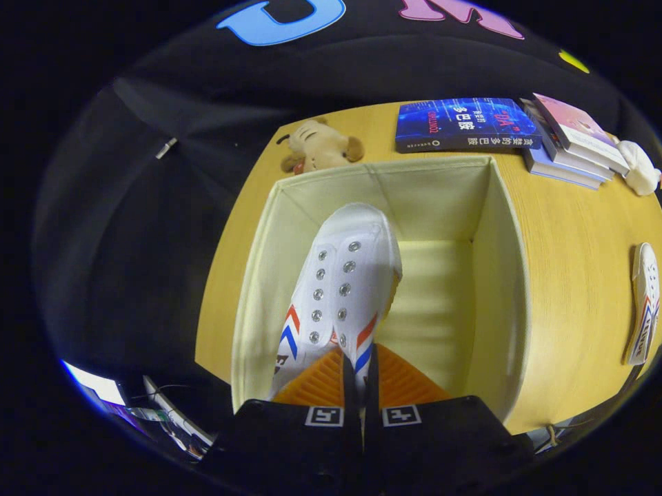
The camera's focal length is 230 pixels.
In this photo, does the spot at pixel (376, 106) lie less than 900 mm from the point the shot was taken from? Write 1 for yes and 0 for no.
1

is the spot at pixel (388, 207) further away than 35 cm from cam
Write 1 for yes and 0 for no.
0

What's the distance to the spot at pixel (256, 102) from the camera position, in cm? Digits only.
61.6

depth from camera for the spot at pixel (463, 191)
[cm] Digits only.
17.1

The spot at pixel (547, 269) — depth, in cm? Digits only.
19.7

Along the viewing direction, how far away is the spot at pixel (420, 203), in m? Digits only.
0.207

